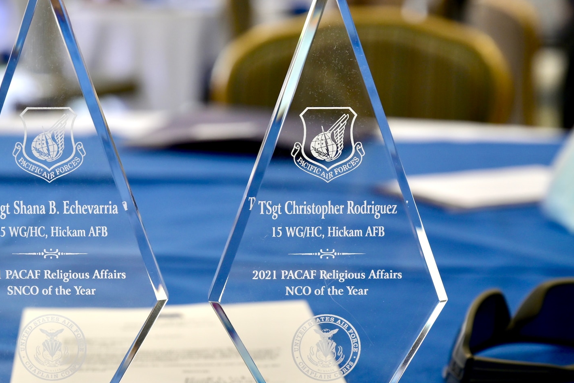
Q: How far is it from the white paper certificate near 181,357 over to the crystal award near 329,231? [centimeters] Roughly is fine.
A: 15 cm
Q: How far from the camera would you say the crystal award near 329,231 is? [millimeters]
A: 544 mm
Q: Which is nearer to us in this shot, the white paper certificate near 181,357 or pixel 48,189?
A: pixel 48,189
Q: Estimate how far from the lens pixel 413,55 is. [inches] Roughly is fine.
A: 65 in
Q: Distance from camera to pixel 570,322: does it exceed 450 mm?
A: yes
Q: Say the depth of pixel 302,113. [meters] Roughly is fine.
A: 0.54 m
